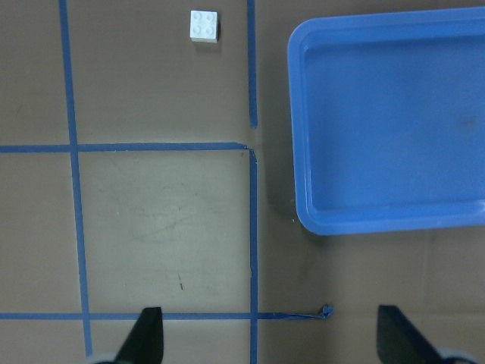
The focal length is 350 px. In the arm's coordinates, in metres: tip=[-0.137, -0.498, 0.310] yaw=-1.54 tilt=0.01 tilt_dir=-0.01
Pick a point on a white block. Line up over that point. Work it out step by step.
White block: pixel (202, 20)
Where the gripper would land: (255, 202)
Error right in the image ~ -0.061 m
Error up in the image ~ 0.230 m
Image right, in the arm's axes = (cos(yaw), sin(yaw)) = (cos(-1.54), sin(-1.54)) = (0.031, -1.000)
Image up, in the arm's axes = (-sin(yaw), cos(yaw)) = (1.000, 0.031)
Move = error right * image right + error up * image up = -0.061 * (0.031, -1.000) + 0.230 * (1.000, 0.031) = (0.228, 0.068) m
Goal = tip + move = (-0.137, -0.498) + (0.228, 0.068) = (0.091, -0.430) m
Distance to move = sqrt(0.228**2 + 0.068**2) = 0.238 m
Lined up to begin with (within 0.02 m)? 0.238 >= 0.02, so no
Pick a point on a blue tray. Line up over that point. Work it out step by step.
Blue tray: pixel (388, 86)
Where the gripper would land: (255, 202)
Error right in the image ~ 0.176 m
Error up in the image ~ 0.149 m
Image right, in the arm's axes = (cos(yaw), sin(yaw)) = (cos(-1.54), sin(-1.54)) = (0.031, -1.000)
Image up, in the arm's axes = (-sin(yaw), cos(yaw)) = (1.000, 0.031)
Move = error right * image right + error up * image up = 0.176 * (0.031, -1.000) + 0.149 * (1.000, 0.031) = (0.154, -0.171) m
Goal = tip + move = (-0.137, -0.498) + (0.154, -0.171) = (0.017, -0.669) m
Distance to move = sqrt(0.154**2 + (-0.171)**2) = 0.230 m
Lined up to begin with (within 0.02 m)? 0.230 >= 0.02, so no
